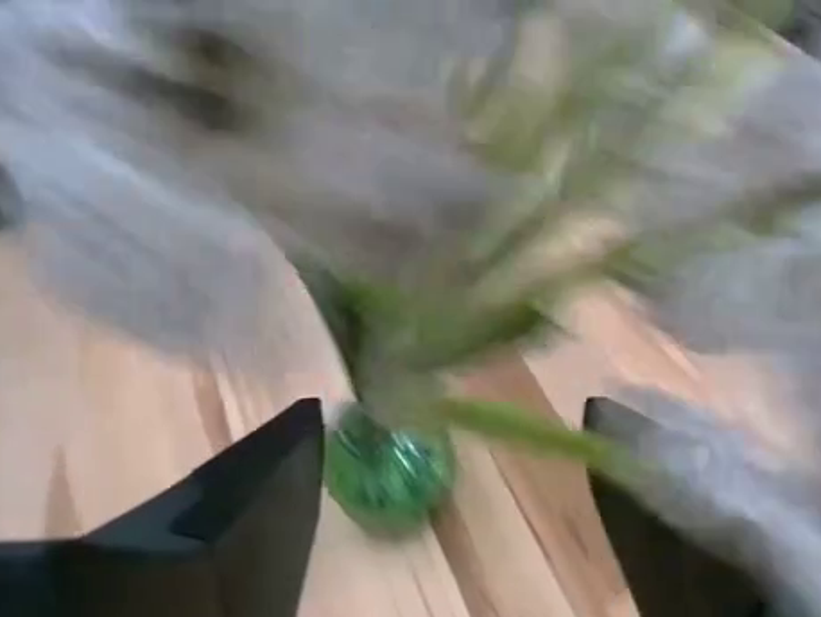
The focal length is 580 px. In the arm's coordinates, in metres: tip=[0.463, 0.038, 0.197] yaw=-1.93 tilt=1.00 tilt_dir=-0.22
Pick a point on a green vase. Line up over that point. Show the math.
Green vase: at (386, 470)
Where the gripper would land: (519, 615)
Offset right in the picture ≈ -0.052 m
Offset up in the picture ≈ 0.053 m
Picture right, in the arm's axes = (cos(yaw), sin(yaw)) = (cos(-1.93), sin(-1.93)) = (-0.352, -0.936)
Picture up, in the arm's axes = (-sin(yaw), cos(yaw)) = (0.936, -0.352)
Move = offset right · picture right + offset up · picture up = -0.052 · (-0.352, -0.936) + 0.053 · (0.936, -0.352) = (0.068, 0.030) m
Target = tip + move = (0.463, 0.038) + (0.068, 0.030) = (0.531, 0.068) m
Length of the move = √(0.068² + 0.030²) = 0.074 m
Lined up to begin with (within 0.02 m)? 0.074 ≥ 0.02, so no
